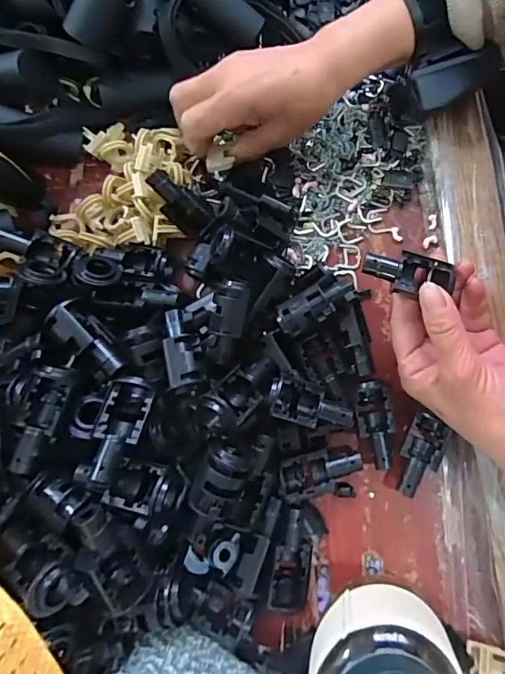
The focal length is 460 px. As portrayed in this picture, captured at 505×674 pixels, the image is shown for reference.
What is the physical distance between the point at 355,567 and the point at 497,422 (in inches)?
5.41

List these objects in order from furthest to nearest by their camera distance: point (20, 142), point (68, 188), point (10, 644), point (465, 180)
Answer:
1. point (68, 188)
2. point (20, 142)
3. point (465, 180)
4. point (10, 644)

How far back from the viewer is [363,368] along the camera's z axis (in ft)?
0.995

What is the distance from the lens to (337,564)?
31.8 cm

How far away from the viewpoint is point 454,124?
0.983 feet

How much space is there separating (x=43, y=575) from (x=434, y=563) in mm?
217

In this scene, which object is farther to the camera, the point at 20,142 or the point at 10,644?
the point at 20,142

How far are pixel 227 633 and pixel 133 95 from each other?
362mm

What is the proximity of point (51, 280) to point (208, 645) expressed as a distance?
0.225m

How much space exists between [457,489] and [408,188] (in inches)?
8.25

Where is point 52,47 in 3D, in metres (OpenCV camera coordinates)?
(-0.135, -0.206, 0.312)

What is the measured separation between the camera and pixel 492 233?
29.2 cm

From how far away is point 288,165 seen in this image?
330 mm

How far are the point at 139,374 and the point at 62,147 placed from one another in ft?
0.610

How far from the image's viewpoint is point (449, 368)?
0.782ft

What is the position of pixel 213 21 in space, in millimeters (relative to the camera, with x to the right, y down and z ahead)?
(-27, -239, 310)

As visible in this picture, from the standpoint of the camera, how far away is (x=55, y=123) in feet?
1.086

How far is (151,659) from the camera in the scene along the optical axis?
0.292 meters

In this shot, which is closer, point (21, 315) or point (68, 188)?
point (21, 315)

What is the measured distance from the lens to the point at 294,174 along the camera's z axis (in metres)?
0.327

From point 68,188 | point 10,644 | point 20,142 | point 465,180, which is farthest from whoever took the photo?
point 68,188

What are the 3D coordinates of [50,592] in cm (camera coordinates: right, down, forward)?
(-9.1, 11.5, 27.6)
